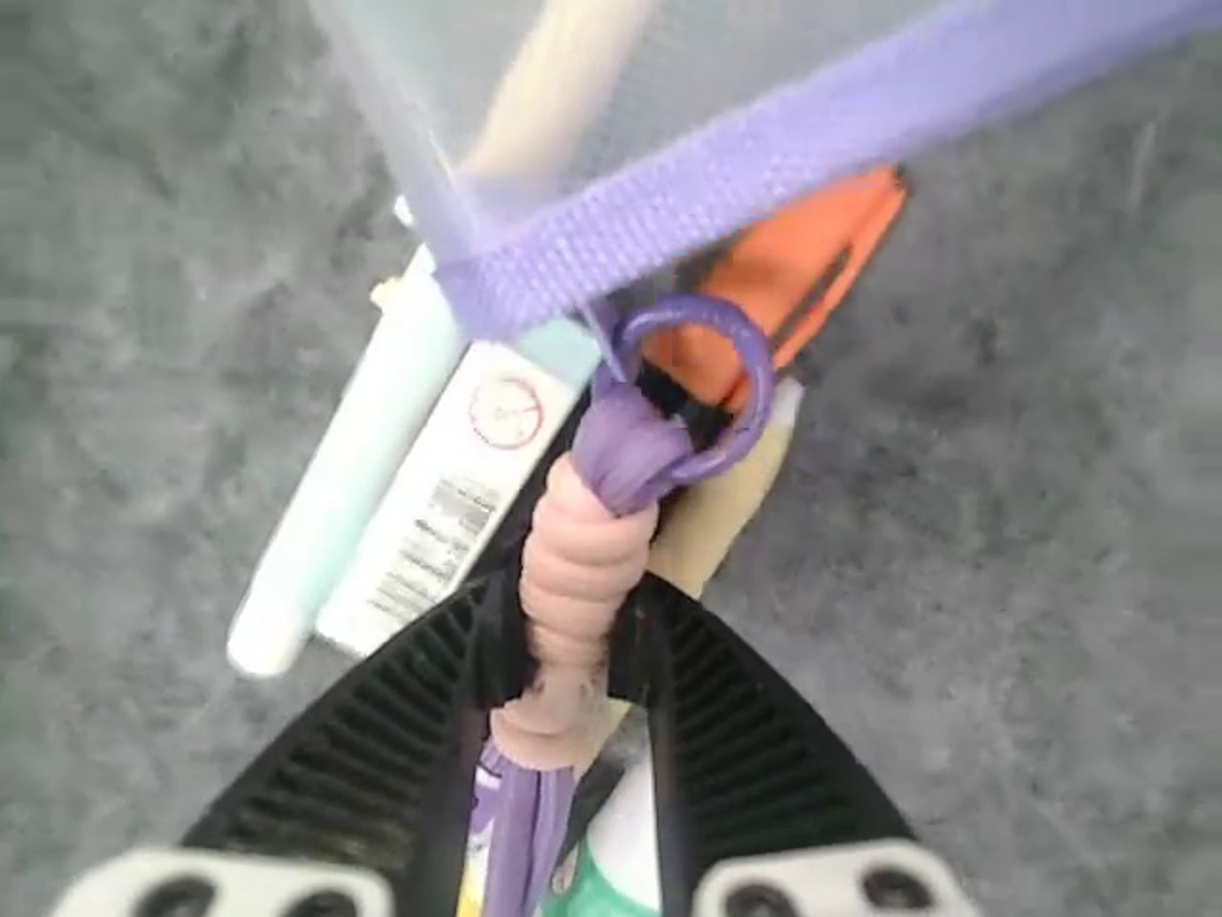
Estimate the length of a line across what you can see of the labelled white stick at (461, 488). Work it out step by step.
Physical span ≈ 1.6 cm
Opposite edges: (409, 454), (505, 516)
Span in pixels = √((505 − 409)² + (516 − 454)²) = 114 px
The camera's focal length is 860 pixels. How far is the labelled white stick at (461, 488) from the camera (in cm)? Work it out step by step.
Depth = focal length × physical span ÷ span in pixels = 860 × 1.6 ÷ 114 = 12.1 cm
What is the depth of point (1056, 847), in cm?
16.0
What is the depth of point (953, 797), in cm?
15.7
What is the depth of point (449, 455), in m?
0.124
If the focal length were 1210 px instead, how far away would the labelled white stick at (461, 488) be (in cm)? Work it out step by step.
Depth = focal length × physical span ÷ span in pixels = 1210 × 1.6 ÷ 114 = 17.0 cm
